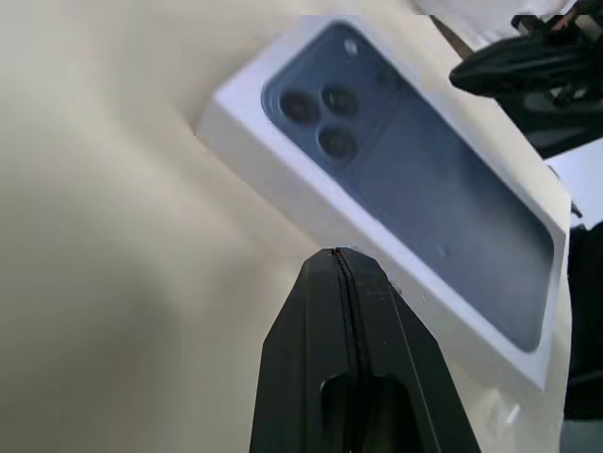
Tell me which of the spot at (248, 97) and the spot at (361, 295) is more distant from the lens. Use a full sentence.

Of the pair the spot at (248, 97) and the spot at (361, 295), the one farther out is the spot at (248, 97).

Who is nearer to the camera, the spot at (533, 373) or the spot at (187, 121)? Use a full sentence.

In the depth comparison of the spot at (533, 373) and the spot at (187, 121), the closer one is the spot at (187, 121).

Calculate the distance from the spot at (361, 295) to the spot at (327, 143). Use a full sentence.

Measured point to point, the spot at (361, 295) and the spot at (327, 143) are 3.1 inches apart.

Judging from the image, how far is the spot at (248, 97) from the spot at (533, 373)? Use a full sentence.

The actual distance between the spot at (248, 97) and the spot at (533, 373) is close to 6.4 inches.

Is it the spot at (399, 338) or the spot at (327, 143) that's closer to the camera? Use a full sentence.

Of the spot at (399, 338) and the spot at (327, 143), the one in front from the camera's view is the spot at (399, 338).

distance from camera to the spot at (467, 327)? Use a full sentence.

Judging by eye, the spot at (467, 327) is 5.6 inches from the camera.

